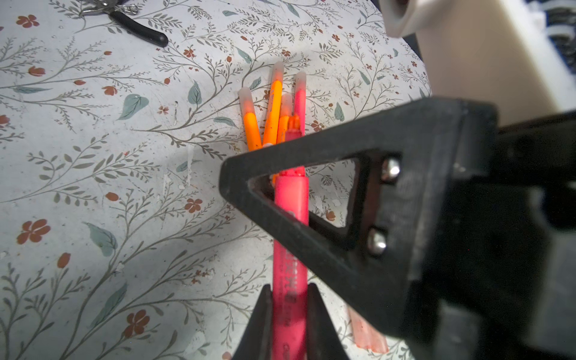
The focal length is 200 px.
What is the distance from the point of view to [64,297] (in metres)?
0.138

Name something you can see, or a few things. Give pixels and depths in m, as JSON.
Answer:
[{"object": "pink-red pen", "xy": [288, 274], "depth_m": 0.082}]

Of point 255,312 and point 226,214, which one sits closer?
point 255,312

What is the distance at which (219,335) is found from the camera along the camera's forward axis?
159 millimetres

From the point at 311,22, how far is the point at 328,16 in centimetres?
5.3

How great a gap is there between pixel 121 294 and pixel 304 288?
15.0cm

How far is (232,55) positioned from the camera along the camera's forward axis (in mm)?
272

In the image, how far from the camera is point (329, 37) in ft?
1.205

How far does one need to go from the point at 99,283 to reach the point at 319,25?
0.447 m

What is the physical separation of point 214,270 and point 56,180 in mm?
141

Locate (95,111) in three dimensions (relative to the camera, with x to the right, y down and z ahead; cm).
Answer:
(-18.0, -5.9, 18.8)

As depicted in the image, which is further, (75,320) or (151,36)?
(151,36)

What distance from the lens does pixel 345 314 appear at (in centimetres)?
19.7

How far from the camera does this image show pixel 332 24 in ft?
1.272

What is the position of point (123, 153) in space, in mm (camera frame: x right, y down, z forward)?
(-150, -22, 183)

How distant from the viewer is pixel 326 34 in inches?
14.48

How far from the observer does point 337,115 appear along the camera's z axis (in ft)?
0.979

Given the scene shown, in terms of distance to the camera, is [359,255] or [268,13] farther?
[268,13]
